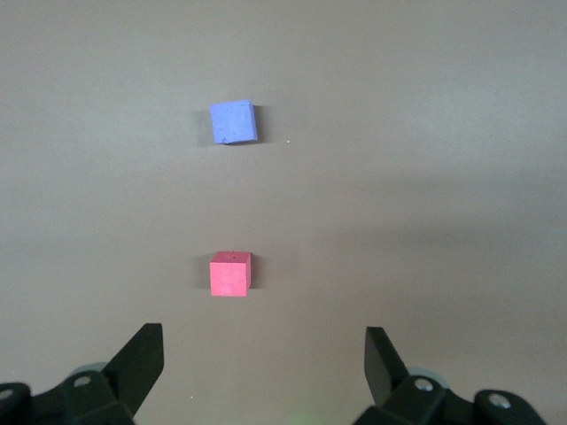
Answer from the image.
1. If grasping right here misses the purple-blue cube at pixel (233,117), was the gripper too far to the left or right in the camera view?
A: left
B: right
B
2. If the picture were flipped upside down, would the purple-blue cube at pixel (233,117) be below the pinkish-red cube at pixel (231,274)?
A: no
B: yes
B
